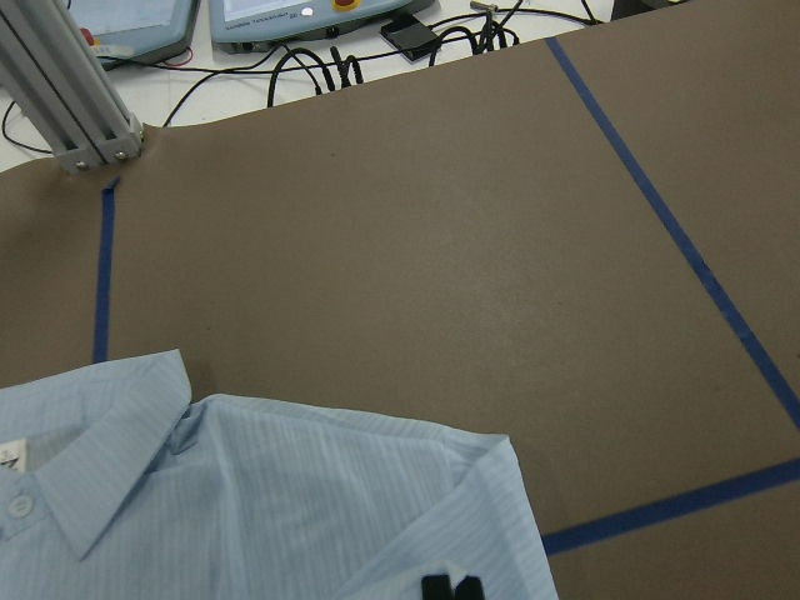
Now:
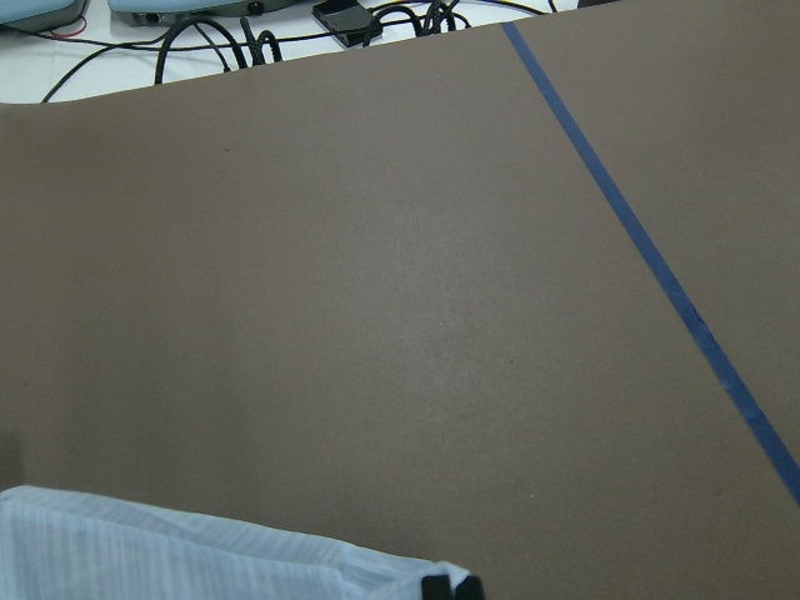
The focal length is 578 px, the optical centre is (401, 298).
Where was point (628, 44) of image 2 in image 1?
[653, 50]
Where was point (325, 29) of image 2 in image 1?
[393, 47]
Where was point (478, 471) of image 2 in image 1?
[536, 378]
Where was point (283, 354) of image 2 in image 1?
[389, 302]
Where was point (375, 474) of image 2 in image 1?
[462, 381]
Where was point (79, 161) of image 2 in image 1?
[223, 169]
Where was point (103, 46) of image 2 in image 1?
[209, 73]
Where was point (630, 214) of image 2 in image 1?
[653, 190]
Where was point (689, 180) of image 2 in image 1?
[702, 161]
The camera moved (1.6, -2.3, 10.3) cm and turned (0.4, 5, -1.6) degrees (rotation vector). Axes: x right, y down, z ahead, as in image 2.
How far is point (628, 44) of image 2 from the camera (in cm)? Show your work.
Same point in image 1: (653, 50)
Lens distortion: small
Corrected for the turn = (653, 50) rotated by (-0.4, -5, 1.6) degrees = (601, 69)
Disparity in x = 601 - 628 = -27 px
Pixels from centre = 601 - 401 = 200 px
Depth = (focal length * move right - pixels from centre * move ahead) / disparity = (578 * 1.6 - 200 * 10.3) / (-27) = (924.8 - 2060) / (-27) = -1135.2 / (-27) = 42.0 cm
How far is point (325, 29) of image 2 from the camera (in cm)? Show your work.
Same point in image 1: (393, 47)
Lens distortion: small
Corrected for the turn = (393, 47) rotated by (-0.4, -5, 1.6) degrees = (349, 50)
Disparity in x = 349 - 325 = 24 px
Pixels from centre = 349 - 401 = -52 px
Depth = (focal length * move right - pixels from centre * move ahead) / disparity = (578 * 1.6 - (-52) * 10.3) / 24 = (924.8 - (-535.6)) / 24 = 1460.4 / 24 = 60.9 cm
